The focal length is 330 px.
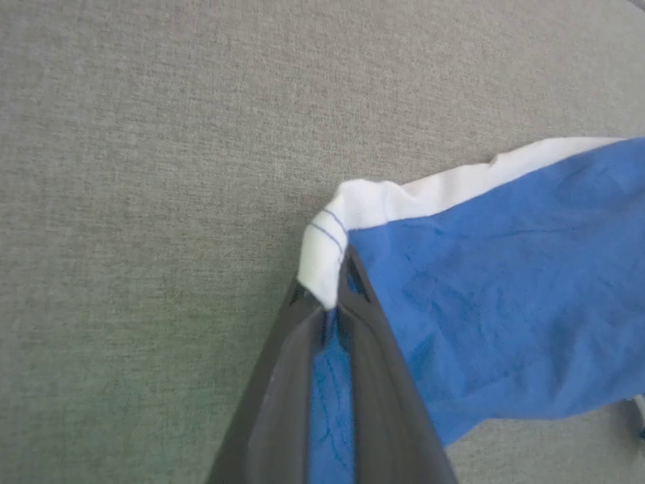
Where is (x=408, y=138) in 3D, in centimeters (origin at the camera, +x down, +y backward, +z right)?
(-4.7, -14.7, 3.8)

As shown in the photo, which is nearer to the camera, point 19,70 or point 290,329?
point 290,329

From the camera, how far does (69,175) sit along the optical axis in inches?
3.95

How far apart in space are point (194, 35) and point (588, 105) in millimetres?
237

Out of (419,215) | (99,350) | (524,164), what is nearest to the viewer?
(99,350)

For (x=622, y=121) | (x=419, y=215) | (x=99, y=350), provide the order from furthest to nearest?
(x=622, y=121) > (x=419, y=215) > (x=99, y=350)

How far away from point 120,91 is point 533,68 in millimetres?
217

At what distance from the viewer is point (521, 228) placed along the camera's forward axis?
0.148 meters

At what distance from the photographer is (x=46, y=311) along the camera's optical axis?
0.308ft

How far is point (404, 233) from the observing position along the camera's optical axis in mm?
134

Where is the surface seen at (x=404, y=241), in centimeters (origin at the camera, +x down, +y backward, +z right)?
(0.0, -13.3, 3.3)

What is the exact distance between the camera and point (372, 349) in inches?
2.76

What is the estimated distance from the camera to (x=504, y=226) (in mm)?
149

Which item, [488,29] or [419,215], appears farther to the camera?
[488,29]

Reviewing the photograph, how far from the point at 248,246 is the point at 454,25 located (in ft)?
0.532

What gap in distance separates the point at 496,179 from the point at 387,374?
12.8 centimetres

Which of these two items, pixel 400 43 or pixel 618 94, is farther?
pixel 618 94

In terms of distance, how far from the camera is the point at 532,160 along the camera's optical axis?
0.166 metres

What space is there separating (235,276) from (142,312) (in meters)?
0.031

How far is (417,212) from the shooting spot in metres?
0.138

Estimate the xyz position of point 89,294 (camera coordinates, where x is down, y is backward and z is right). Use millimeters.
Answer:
(16, -98, -71)

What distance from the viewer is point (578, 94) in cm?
20.3

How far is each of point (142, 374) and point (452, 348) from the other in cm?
10.6
